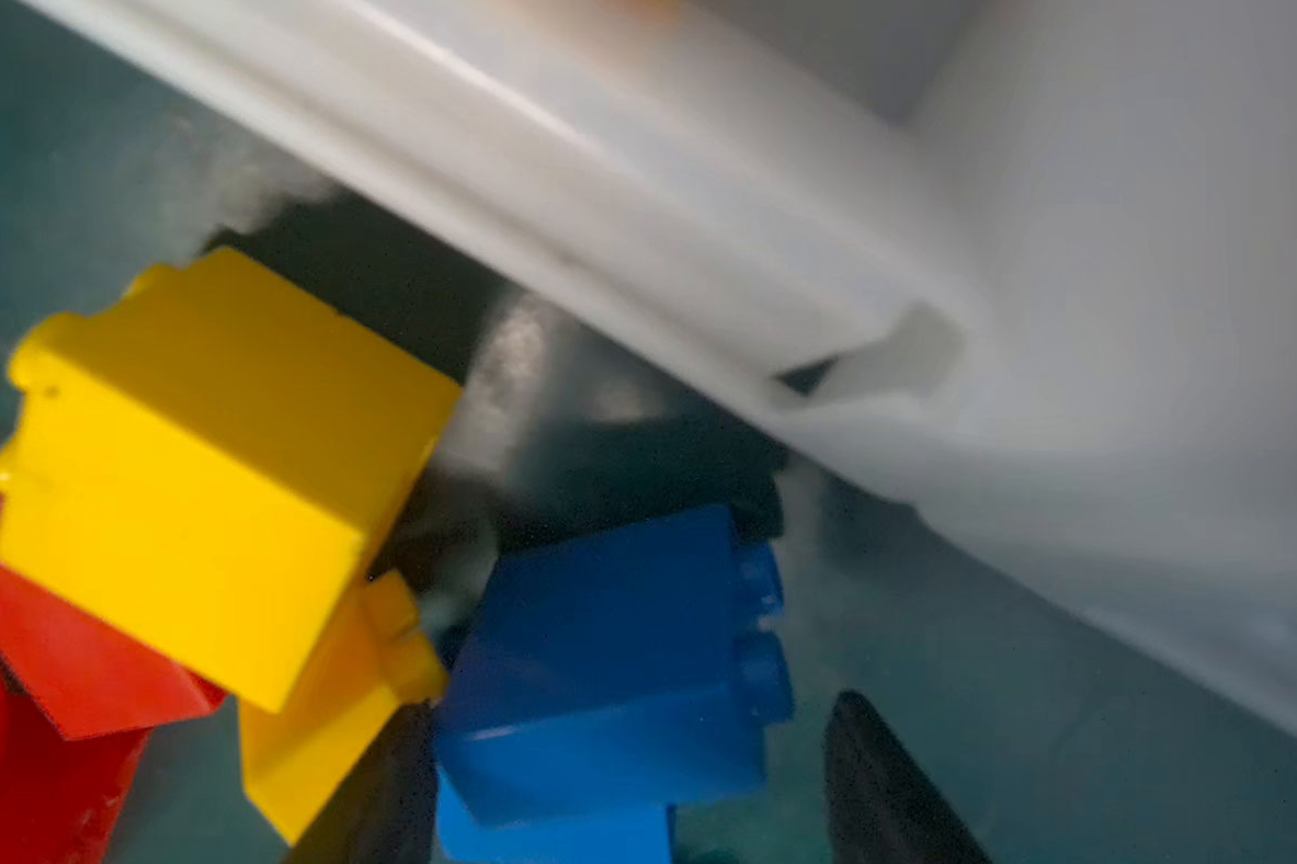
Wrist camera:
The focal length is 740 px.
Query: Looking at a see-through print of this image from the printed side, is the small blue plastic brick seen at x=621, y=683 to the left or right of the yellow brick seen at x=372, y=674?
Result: Right.
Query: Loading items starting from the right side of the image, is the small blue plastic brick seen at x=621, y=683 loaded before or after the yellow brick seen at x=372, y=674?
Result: Before.
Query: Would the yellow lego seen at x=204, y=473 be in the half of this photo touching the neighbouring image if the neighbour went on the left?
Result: Yes.
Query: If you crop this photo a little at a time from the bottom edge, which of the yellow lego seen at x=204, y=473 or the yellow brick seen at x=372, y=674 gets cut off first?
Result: The yellow brick.
